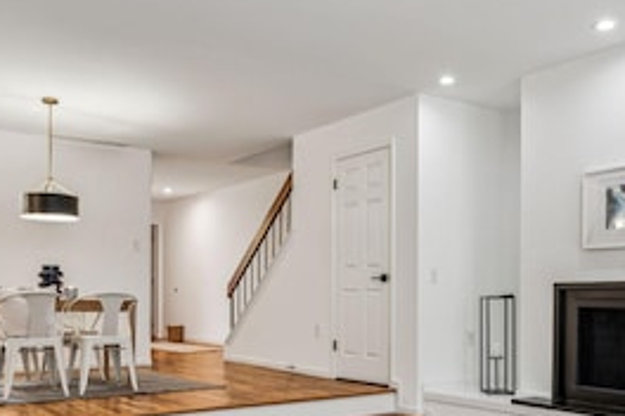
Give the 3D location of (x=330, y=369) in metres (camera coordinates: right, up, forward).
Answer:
(0.19, -1.58, 6.55)

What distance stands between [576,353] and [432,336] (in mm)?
1323

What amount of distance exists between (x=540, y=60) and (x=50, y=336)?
13.7 ft

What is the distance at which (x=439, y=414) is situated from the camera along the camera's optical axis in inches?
210

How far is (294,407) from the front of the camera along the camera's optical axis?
205 inches

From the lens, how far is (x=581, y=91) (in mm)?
4881

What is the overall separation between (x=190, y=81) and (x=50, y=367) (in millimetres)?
3304

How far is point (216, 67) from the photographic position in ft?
17.2

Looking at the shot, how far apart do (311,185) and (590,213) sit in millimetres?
3041

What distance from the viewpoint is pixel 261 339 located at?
7.67m

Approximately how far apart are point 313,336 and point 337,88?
8.20 ft

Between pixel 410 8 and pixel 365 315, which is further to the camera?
pixel 365 315

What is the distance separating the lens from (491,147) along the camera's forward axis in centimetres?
620

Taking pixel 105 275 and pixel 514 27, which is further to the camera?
pixel 105 275

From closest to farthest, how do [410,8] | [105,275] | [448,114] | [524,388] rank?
[410,8], [524,388], [448,114], [105,275]

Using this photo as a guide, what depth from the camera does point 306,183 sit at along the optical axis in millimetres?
7082

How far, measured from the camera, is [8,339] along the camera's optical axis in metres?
5.26

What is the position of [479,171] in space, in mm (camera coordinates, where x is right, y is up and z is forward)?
(1476, 294, 6095)

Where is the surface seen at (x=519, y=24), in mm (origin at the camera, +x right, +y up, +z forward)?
(1288, 1102, 4395)

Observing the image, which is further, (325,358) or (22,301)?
(325,358)

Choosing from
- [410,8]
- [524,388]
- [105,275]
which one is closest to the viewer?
[410,8]

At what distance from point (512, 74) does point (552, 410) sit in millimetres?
2495

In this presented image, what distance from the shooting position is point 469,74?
17.5ft
